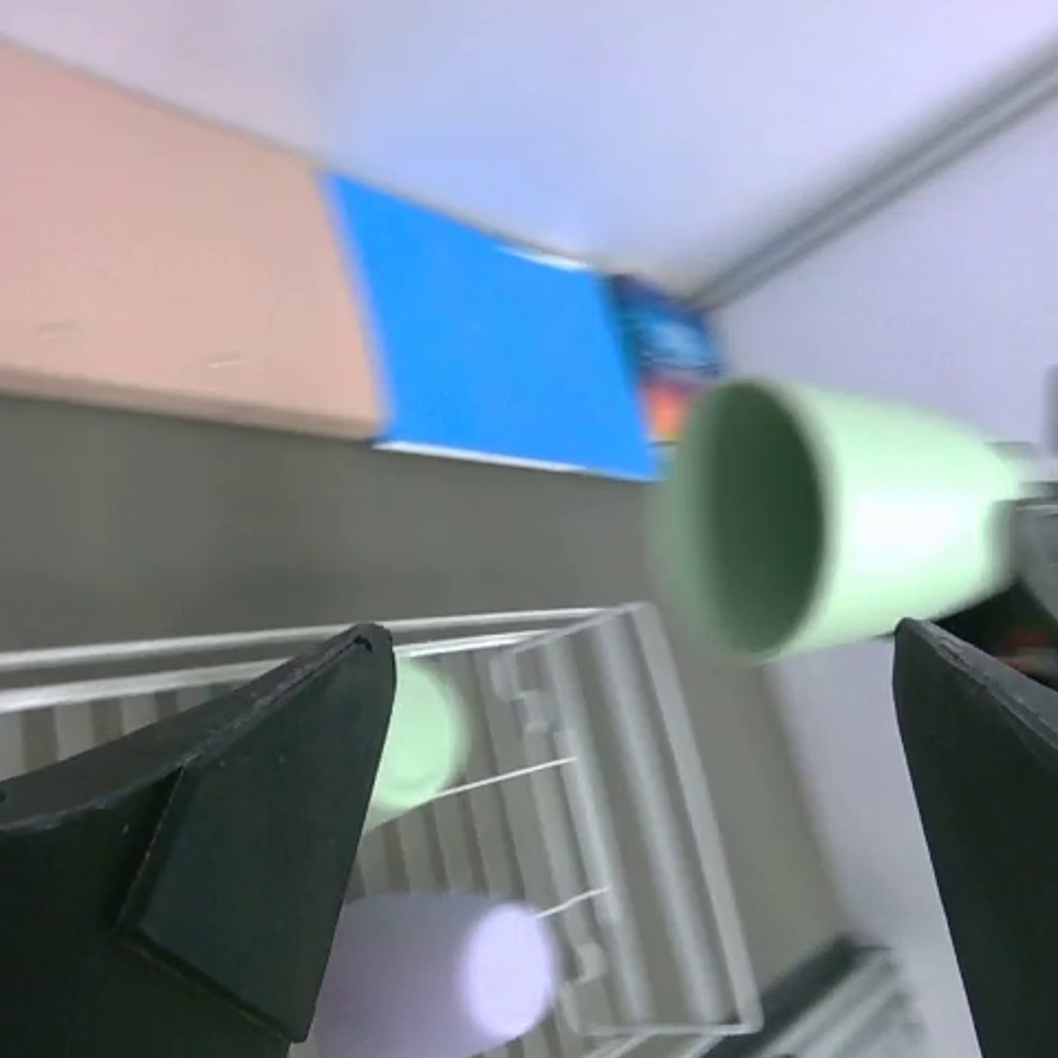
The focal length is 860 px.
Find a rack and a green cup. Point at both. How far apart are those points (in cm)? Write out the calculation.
Rack: at (580, 814), depth ≈ 60.5 cm
Green cup: at (878, 549), depth ≈ 21.7 cm
Offset across the image ≈ 21.8 cm
Depth offset = 60.5 - 21.7 = 38.8 cm
Total distance = √(offset across the image² + depth offset²) = √(21.8² + 38.8²) = 44.5 cm
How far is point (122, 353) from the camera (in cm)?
46.5
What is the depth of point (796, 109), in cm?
76.4
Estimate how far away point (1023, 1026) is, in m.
0.097
